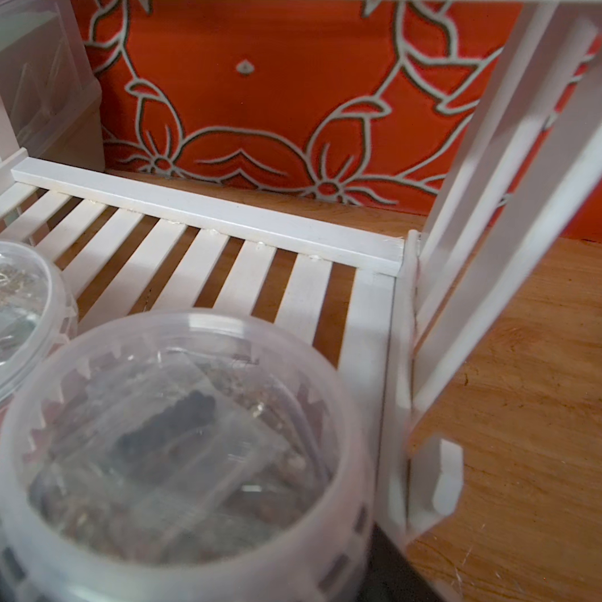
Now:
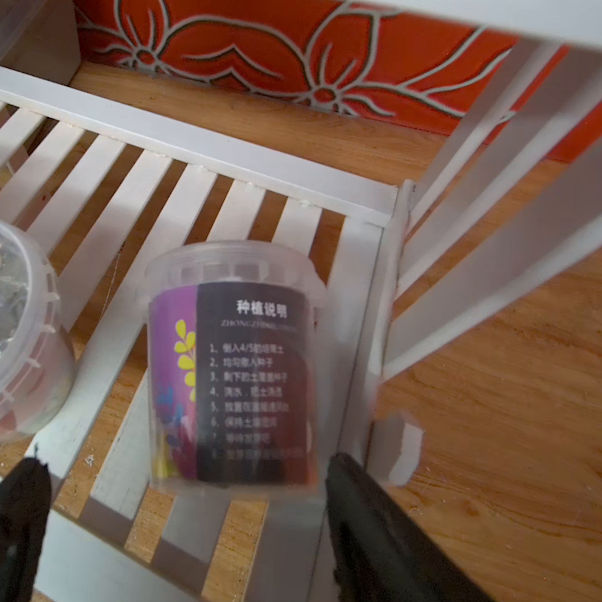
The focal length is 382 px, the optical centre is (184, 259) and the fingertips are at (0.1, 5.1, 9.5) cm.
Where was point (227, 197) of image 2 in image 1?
[238, 256]
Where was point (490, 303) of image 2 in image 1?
[494, 295]
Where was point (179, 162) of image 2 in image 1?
[193, 227]
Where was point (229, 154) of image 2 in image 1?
[240, 218]
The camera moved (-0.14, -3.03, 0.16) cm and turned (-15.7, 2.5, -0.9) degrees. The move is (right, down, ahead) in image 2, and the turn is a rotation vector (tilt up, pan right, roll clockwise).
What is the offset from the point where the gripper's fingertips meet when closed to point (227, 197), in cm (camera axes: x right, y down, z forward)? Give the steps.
In image 1: (238, 256)
Lens distortion: small, but non-square pixels can throw off triangulation
Estimated depth ≈ 22.0 cm
Right of the camera ≈ 2.5 cm
Down from the camera ≈ -3.3 cm
Offset = (right, down, depth) - fingertips = (2.5, -3.3, 22.0) - (0.1, 5.1, 9.5) = (2.4, -8.4, 12.5) cm
Between the fingers? no
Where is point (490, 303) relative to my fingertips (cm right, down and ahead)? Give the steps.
In image 1: (494, 295)
Lens distortion: small
Corrected for the turn = (494, 295) rotated by (15.7, -2.5, 0.9) degrees = (470, 195)
Parallax in y = 195 - 303 = -108 px
Pixels from centre = 195 - 259 = -64 px
Depth = (focal length · move down - pixels from centre · move ahead) / parallax = (382 · (-3.03) - (-64) · 0.16) / (-108) = (-1157.46 - (-10.24)) / (-108) = -1147.22 / (-108) = 10.6 cm
Right of the camera = (x - centre x) · depth / focal length = (490 - 184) · 10.6 / 382 = 8.5 cm
Down from the camera = (y - centre y) · depth / focal length = (303 - 259) · 10.6 / 382 = 1.2 cm
Offset = (right, down, depth) - fingertips = (8.5, 1.2, 10.6) - (0.1, 5.1, 9.5) = (8.4, -3.9, 1.1) cm
Between the fingers? no
